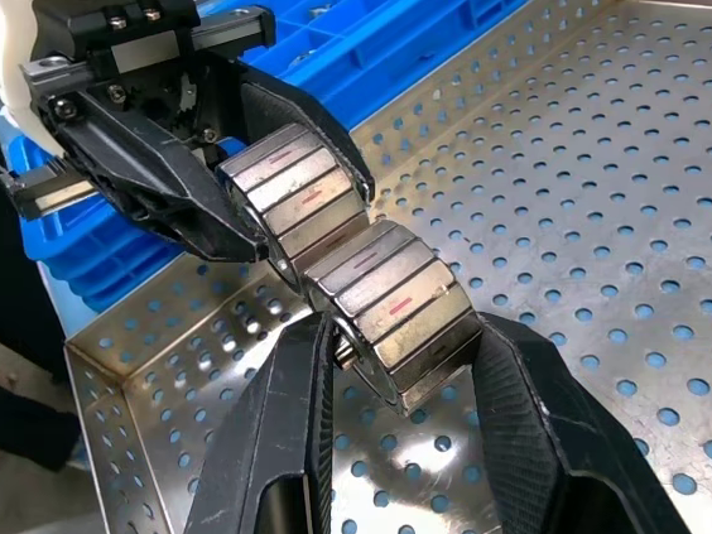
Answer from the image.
Of the surface at 630,441 and the surface at 77,20, the camera is farther from the surface at 77,20.
The segment joining the surface at 591,216 and the surface at 163,155 has a length of 0.183 metres.
The estimated distance from the surface at 573,390 to the surface at 501,52 is 0.264 metres.
The surface at 163,155 sits 0.114 metres from the camera.
A string stretched from the surface at 604,83 to the surface at 77,20 would measure 0.256 metres.
Between the surface at 591,216 and the surface at 501,52, the one closer to the camera is the surface at 591,216.
Seen from the camera, of the surface at 604,83 and the surface at 573,390 the further one is the surface at 604,83.
